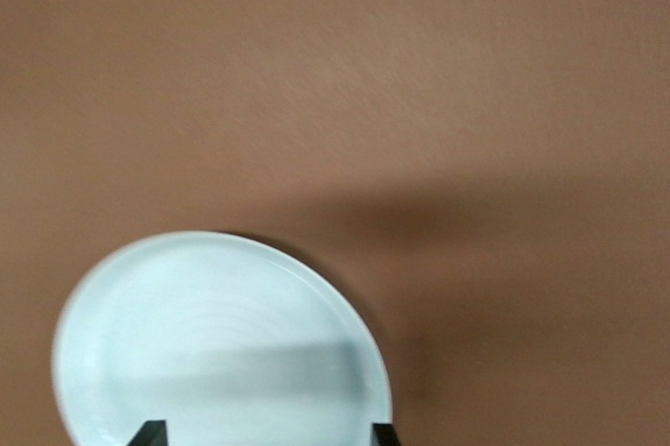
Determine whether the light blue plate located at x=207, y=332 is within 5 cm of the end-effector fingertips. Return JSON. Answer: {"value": false}
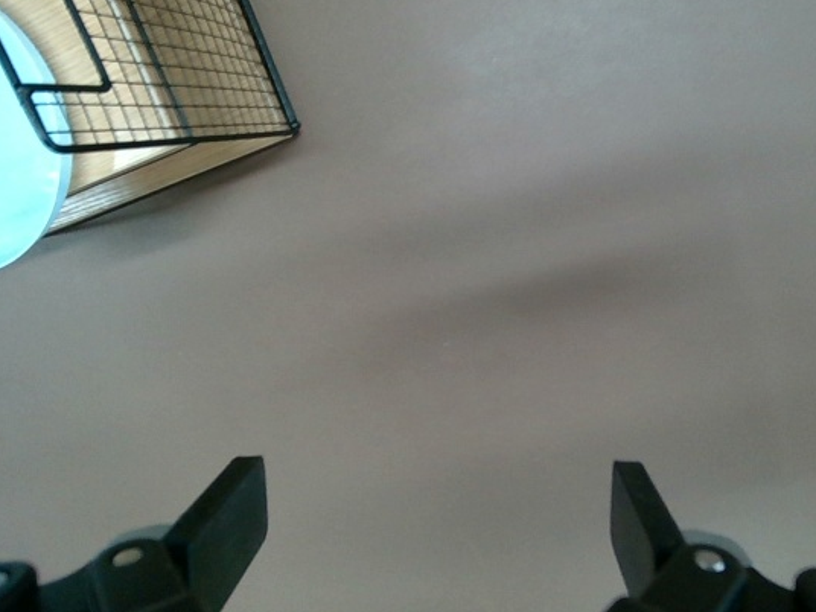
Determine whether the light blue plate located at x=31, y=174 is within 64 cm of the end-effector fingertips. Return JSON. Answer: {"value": true}
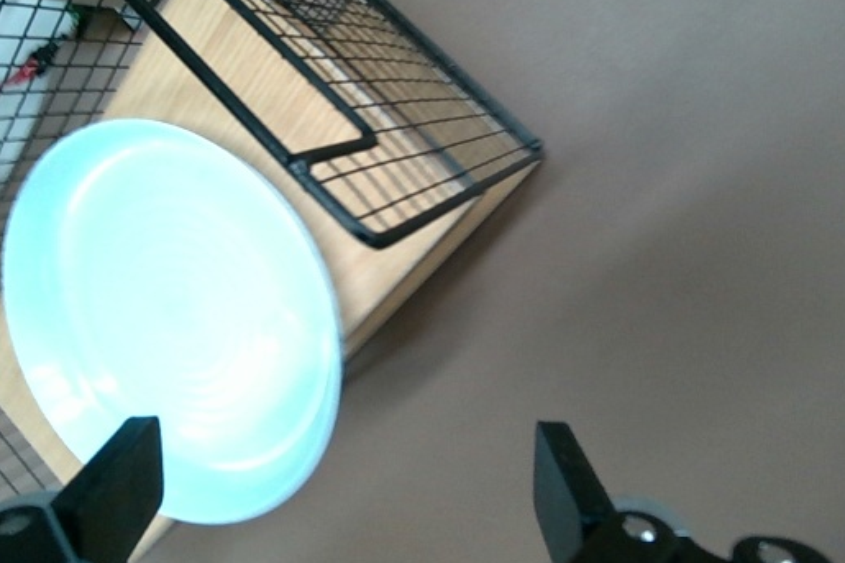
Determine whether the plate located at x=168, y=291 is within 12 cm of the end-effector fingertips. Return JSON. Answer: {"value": false}
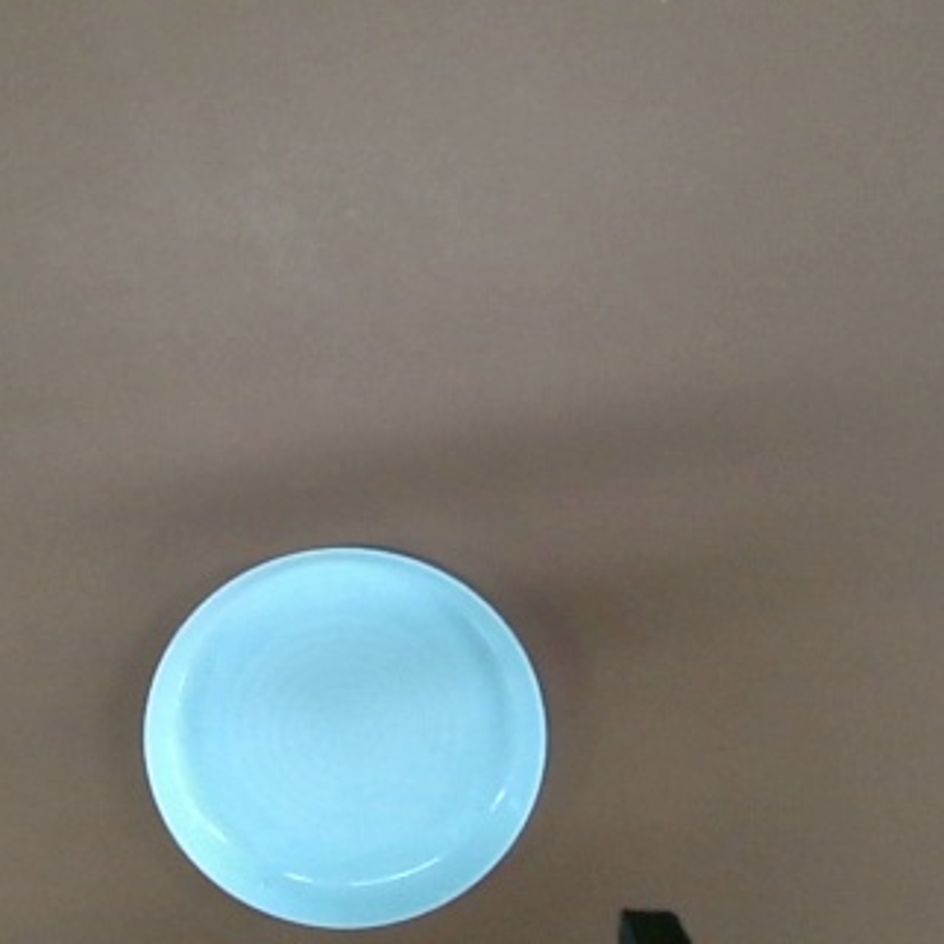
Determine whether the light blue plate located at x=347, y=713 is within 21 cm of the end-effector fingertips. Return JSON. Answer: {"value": false}
